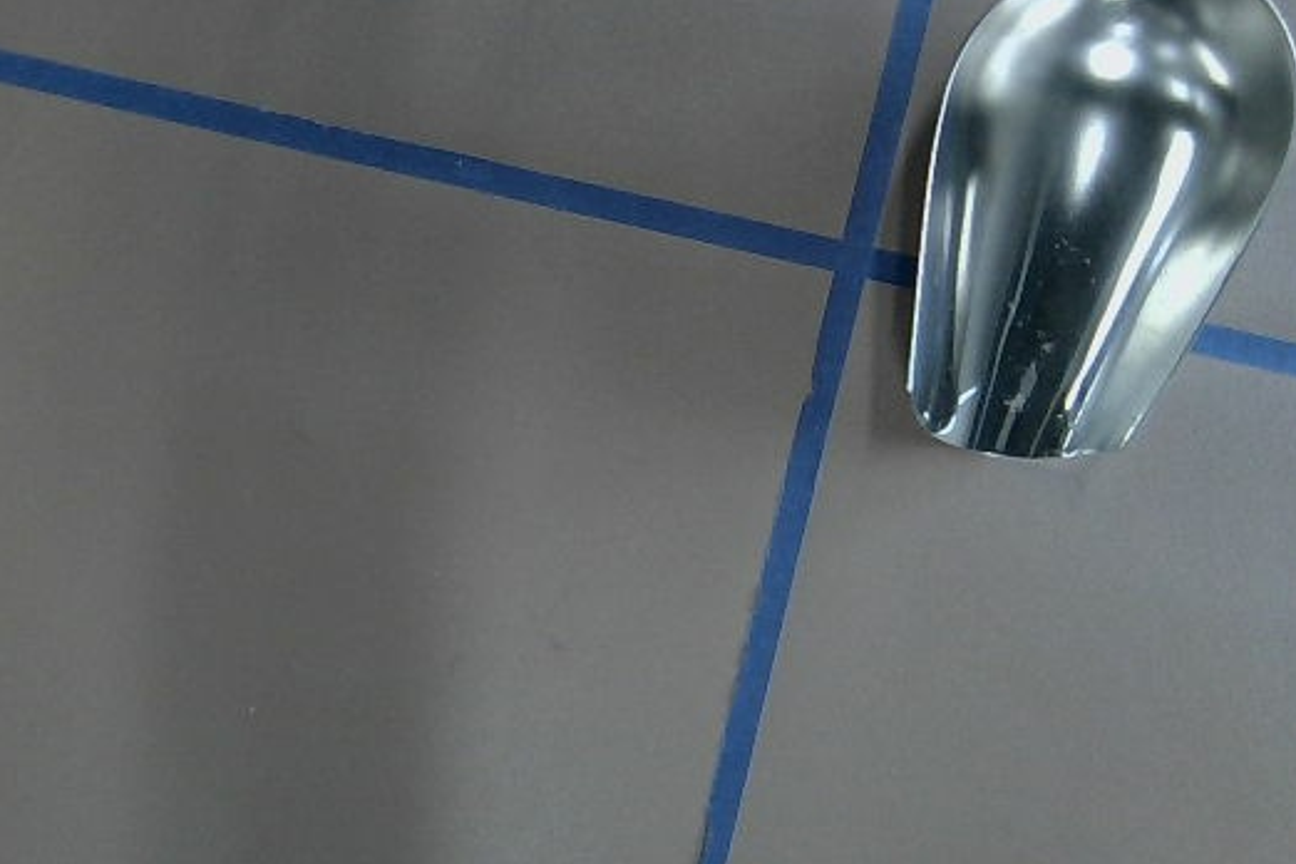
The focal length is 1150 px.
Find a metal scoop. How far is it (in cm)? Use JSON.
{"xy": [1093, 194], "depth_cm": 32.2}
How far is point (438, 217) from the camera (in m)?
0.356
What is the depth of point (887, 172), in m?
0.355
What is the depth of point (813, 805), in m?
0.362
